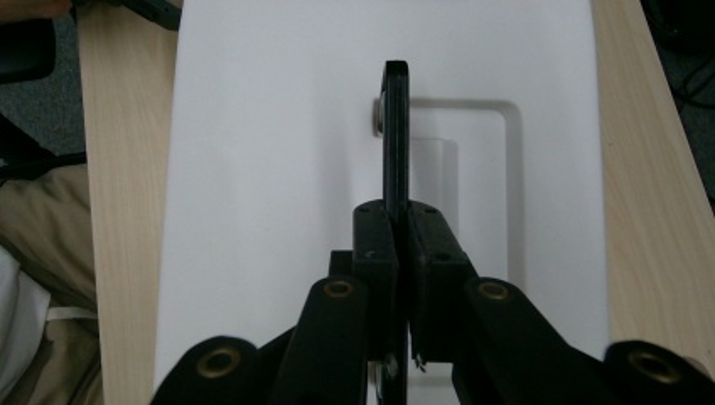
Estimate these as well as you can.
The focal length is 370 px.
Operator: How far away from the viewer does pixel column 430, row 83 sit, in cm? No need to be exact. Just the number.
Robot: 15
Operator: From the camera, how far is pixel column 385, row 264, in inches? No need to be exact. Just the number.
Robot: 3
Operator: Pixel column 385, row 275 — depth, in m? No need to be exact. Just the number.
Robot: 0.07
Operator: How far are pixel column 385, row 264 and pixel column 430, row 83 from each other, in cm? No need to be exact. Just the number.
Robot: 10
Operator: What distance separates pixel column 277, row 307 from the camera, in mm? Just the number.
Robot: 133
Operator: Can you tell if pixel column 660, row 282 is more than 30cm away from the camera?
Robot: yes
